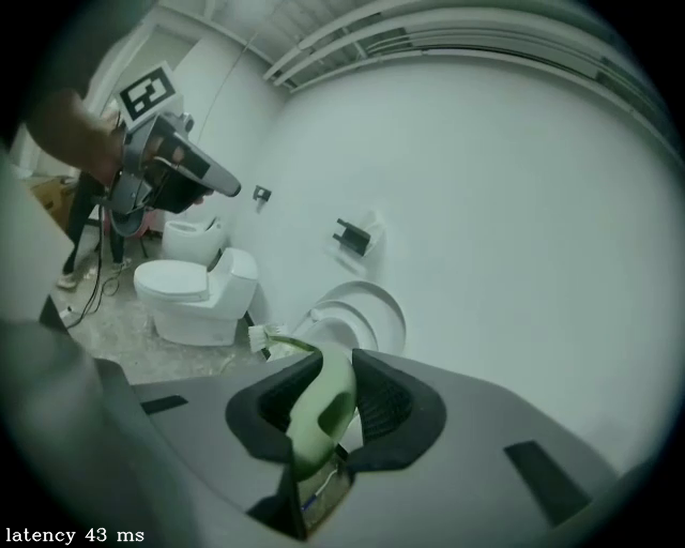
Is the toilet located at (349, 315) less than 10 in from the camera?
No.
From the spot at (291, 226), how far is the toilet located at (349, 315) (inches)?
33.8
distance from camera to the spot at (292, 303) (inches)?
39.4
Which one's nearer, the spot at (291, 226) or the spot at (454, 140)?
spot at (454, 140)
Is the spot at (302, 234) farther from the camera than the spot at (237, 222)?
No.
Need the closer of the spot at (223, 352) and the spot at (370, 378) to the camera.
spot at (370, 378)
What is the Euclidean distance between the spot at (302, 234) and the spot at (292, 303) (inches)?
17.6
